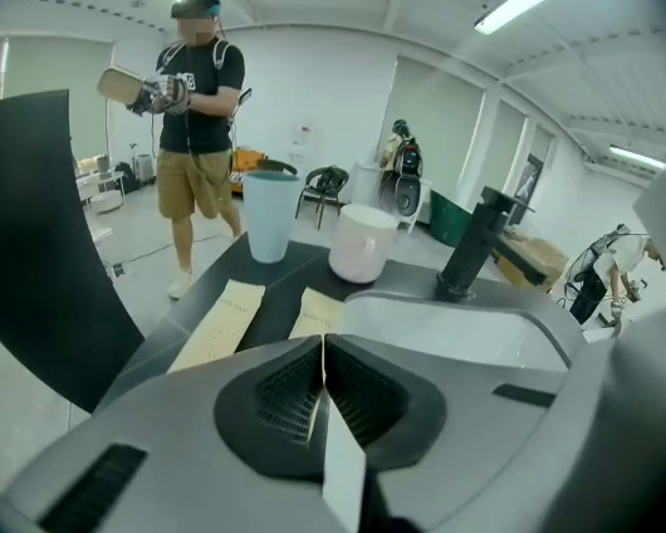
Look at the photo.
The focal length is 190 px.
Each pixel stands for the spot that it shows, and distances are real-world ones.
The estimated distance from the spot at column 143, row 194 to the spot at column 241, row 335 is 346 cm.
Seen from the camera, the spot at column 241, row 335 lies at a depth of 16 cm.
In camera coordinates, the spot at column 143, row 194 has a depth of 193 cm.
Measured point to point, the spot at column 275, row 234 and the spot at column 441, row 324 are 27 cm apart.
Out of the spot at column 189, row 296 and the spot at column 275, row 234, closest to the camera is the spot at column 189, row 296.
The straight-line distance between the spot at column 189, row 296 and the spot at column 223, row 241 is 161 cm.
